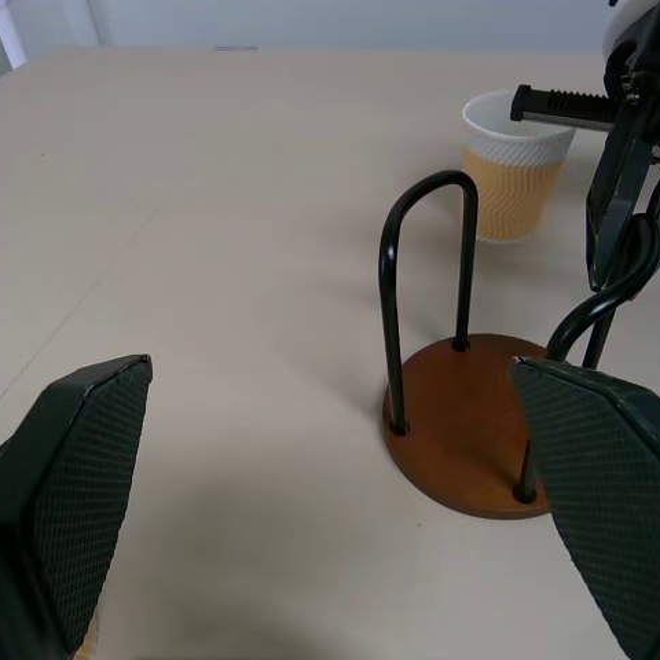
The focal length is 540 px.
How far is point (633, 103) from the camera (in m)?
0.188
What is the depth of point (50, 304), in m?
0.392
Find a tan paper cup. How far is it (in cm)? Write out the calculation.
Pixel: (514, 158)
Opposite edges: (464, 167), (561, 164)
Apparent size = sqrt((561 - 464)^2 + (167 - 164)^2) = 97 px
Physical size: about 5.9 cm
Depth = focal length * physical size / apparent size = 540 * 5.9 / 97 = 32.8 cm
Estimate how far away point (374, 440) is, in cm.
28.6
